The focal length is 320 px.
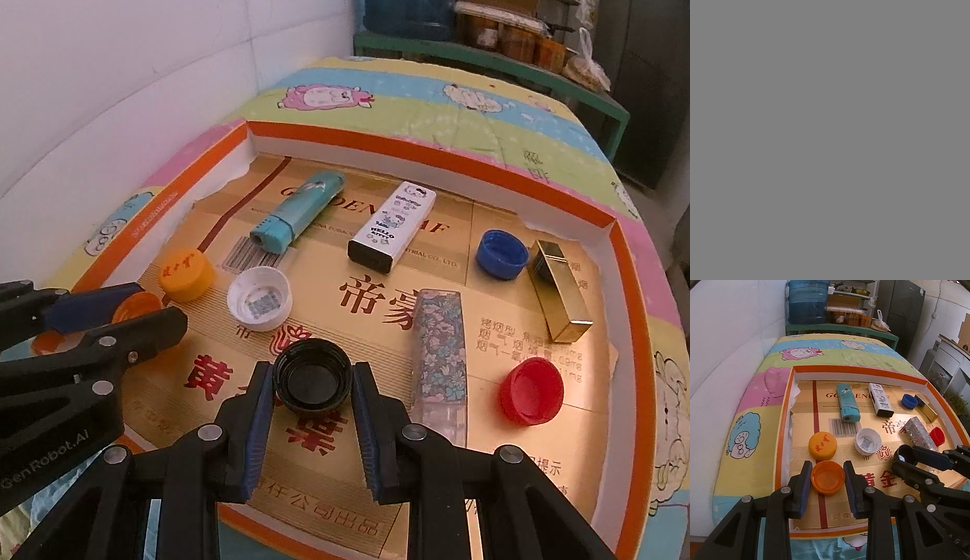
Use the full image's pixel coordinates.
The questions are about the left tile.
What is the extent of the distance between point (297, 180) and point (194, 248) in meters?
0.092

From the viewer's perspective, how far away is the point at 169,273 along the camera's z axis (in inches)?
6.03

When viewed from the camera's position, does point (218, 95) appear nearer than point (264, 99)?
Yes

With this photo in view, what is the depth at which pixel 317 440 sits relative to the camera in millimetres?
119

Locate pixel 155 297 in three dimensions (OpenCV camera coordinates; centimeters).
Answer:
(-9.5, 0.8, 14.1)

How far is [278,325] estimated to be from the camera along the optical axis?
0.147 metres

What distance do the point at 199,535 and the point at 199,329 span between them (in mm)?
118

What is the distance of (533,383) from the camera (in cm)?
12.2

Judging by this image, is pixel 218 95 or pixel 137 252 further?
pixel 218 95

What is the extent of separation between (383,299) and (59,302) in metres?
0.156

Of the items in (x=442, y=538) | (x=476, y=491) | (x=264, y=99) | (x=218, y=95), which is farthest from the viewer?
(x=264, y=99)

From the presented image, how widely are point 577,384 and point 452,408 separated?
0.085m

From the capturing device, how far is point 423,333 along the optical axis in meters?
0.126

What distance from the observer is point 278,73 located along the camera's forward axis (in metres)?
0.430

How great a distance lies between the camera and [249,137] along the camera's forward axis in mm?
239

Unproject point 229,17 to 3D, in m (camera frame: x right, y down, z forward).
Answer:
(-0.132, -0.331, 0.281)

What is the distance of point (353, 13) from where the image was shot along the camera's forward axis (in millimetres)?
642
